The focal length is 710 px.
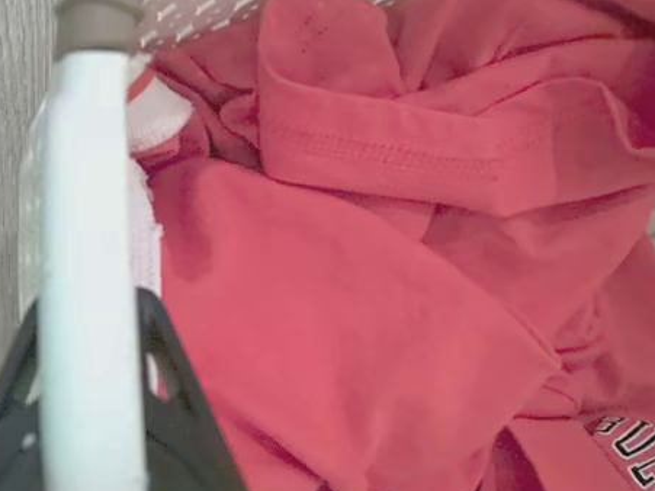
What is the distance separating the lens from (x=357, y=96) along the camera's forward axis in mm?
195

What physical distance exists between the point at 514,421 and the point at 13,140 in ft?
0.709

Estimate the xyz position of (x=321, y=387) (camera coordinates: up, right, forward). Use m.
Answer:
(-0.037, -0.002, 0.193)

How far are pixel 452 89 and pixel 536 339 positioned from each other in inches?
2.91

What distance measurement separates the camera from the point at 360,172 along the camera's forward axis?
0.201 metres

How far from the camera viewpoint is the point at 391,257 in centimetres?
20.4

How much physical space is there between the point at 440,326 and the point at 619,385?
4.29 inches

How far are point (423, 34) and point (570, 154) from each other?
0.053 metres

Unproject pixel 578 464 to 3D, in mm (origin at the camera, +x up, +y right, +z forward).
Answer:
(-71, 78, 261)

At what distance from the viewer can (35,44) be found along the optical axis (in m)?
0.281

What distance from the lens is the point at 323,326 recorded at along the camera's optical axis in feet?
0.638

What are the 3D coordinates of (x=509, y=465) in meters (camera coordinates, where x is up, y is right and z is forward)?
(-0.070, 0.055, 0.251)

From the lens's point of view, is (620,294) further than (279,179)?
Yes

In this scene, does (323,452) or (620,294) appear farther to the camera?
(620,294)

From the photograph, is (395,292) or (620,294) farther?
(620,294)

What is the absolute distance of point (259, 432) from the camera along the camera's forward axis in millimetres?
184

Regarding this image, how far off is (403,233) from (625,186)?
0.209 feet

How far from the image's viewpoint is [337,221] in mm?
199

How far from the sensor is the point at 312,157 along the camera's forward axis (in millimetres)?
196

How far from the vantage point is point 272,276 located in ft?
0.623
